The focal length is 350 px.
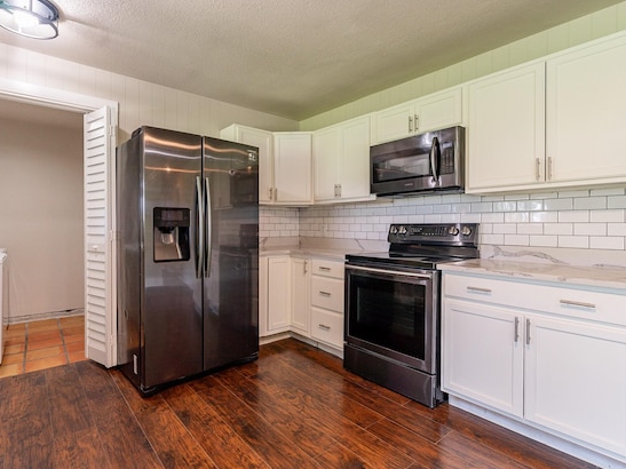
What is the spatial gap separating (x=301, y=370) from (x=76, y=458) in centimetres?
153

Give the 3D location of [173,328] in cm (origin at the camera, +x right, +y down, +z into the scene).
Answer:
(-96, 65, 238)

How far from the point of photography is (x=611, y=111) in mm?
1880

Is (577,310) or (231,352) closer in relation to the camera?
(577,310)

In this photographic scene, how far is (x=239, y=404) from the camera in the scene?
222 centimetres

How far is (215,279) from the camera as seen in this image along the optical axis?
260 centimetres

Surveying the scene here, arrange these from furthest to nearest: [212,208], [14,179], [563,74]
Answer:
[14,179]
[212,208]
[563,74]

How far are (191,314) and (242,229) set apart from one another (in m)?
0.74

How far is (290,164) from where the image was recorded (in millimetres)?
3523

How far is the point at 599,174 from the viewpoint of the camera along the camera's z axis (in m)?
1.92

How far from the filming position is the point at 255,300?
2879 mm

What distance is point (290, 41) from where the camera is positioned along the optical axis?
2411 mm

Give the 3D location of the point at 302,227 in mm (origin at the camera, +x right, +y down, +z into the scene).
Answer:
(-129, -88, 4124)

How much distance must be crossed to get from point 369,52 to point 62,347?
369 centimetres

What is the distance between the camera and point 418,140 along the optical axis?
260cm

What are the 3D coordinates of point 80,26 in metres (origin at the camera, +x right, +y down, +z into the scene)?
(-1.47, -1.31, 2.17)

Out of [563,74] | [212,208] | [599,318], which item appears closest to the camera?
[599,318]

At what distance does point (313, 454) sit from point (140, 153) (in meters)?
2.06

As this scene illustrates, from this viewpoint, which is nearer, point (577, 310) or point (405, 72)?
point (577, 310)

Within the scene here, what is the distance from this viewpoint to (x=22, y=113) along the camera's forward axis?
3677mm

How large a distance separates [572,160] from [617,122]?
0.79 ft

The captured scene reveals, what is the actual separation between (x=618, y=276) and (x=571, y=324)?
32 cm

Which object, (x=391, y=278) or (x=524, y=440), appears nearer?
(x=524, y=440)
